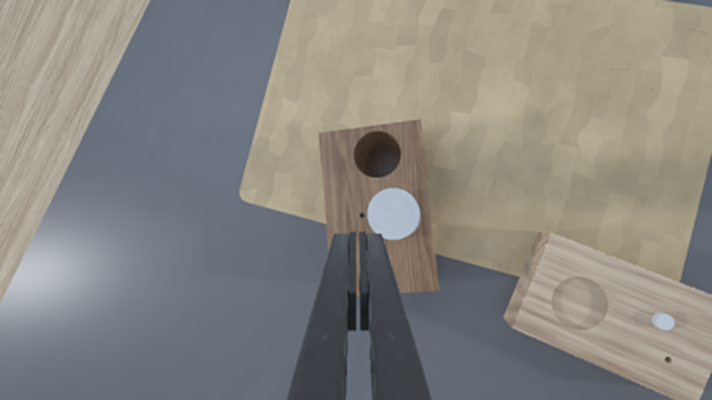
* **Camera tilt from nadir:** 11 deg
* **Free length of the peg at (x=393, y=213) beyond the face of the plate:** 2 inches
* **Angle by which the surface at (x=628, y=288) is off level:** 0 deg
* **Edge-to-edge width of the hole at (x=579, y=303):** 2 inches
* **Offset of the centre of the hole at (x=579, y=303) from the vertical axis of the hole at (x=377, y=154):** 8 inches
